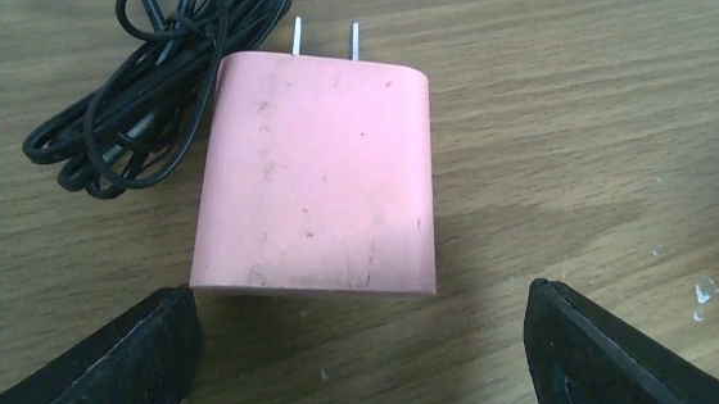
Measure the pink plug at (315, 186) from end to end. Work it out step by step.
Physical span ≈ 4.1 cm
Opposite edges: (312, 293), (320, 58)
Span in the image = √((320 - 312)² + (293 - 58)²) = 235 px
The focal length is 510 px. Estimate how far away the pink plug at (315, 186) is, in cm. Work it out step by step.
Depth = focal length · physical span / span in the image = 510 · 4.1 / 235 = 8.9 cm
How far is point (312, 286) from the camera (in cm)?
7.9
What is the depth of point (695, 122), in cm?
13.6
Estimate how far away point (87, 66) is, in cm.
11.3
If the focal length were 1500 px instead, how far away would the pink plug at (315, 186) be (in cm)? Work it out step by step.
Depth = focal length · physical span / span in the image = 1500 · 4.1 / 235 = 26.2 cm
